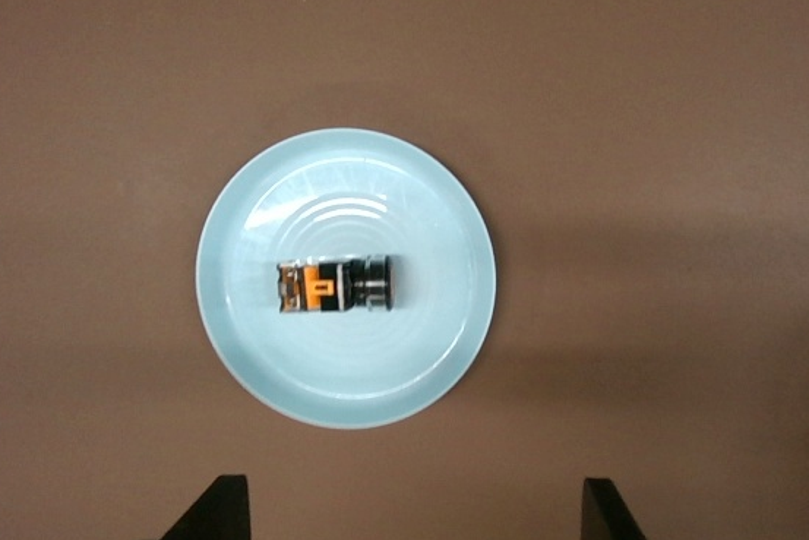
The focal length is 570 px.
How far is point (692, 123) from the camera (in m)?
0.353
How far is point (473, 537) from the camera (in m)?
0.389
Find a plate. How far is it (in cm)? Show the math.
Location: (331, 193)
Edge pixels: (196, 278), (495, 278)
Apparent size = 495 - 196 = 299 px
Physical size: about 18.7 cm
Distance = focal length * physical size / apparent size = 570 * 18.7 / 299 = 35.6 cm
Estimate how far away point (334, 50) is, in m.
0.352
